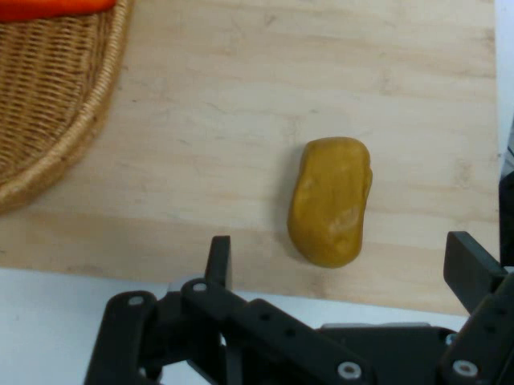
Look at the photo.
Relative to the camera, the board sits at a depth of 39.1 cm.
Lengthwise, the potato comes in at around 9.2 cm.
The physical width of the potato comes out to 5.0 cm.
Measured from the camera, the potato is 32.8 cm away.
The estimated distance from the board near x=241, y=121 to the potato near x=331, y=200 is 10.9 cm.
